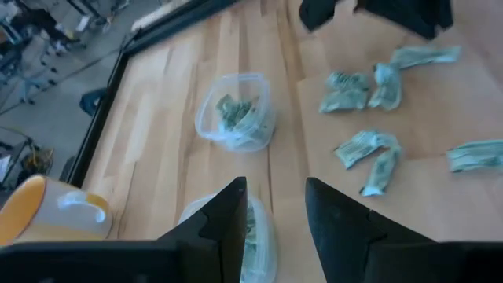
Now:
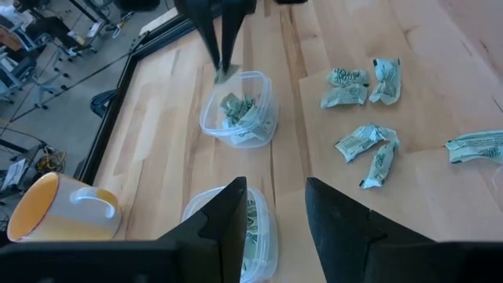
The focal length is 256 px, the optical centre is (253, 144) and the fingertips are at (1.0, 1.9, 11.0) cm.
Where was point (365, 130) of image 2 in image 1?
[365, 135]
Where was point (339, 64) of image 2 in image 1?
[339, 68]
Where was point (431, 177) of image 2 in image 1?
[432, 185]
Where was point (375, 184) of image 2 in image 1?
[376, 191]
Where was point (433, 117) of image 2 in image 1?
[434, 124]
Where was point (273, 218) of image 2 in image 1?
[271, 224]
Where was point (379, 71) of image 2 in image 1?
[379, 76]
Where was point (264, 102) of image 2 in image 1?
[262, 106]
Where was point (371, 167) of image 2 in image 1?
[371, 174]
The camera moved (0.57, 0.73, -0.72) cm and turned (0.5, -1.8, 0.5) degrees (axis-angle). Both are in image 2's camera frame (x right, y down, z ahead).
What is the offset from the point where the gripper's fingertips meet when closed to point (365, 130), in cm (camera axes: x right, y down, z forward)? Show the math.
In image 1: (365, 135)
Lens distortion: small, but there's too little parallax to triangulate reliably
Estimated depth ~ 24.0 cm
Right of the camera = (x - centre x) * depth / focal length = (365 - 253) * 24.0 / 256 = 10.5 cm
Down from the camera = (y - centre y) * depth / focal length = (130 - 144) * 24.0 / 256 = -1.3 cm
From the fingertips = (right, down, depth) - fingertips = (10.5, -1.3, 24.0) - (1.0, 1.9, 11.0) = (9.5, -3.2, 13.0) cm
Between the fingers? no
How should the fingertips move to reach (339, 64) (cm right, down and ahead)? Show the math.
In image 1: (339, 68)
Lens distortion: small
With the camera's turn undone = (339, 68) rotated by (-0.5, 1.8, -0.5) degrees = (347, 69)
Disparity in x = 347 - 339 = 8 px, too small to triangulate
Estimated depth ~ 31.0 cm
Right of the camera = (x - centre x) * depth / focal length = (339 - 253) * 31.0 / 256 = 10.4 cm
Down from the camera = (y - centre y) * depth / focal length = (64 - 144) * 31.0 / 256 = -9.7 cm
From the fingertips = (right, down, depth) - fingertips = (10.4, -9.7, 31.0) - (1.0, 1.9, 11.0) = (9.4, -11.6, 20.0) cm
Between the fingers? no
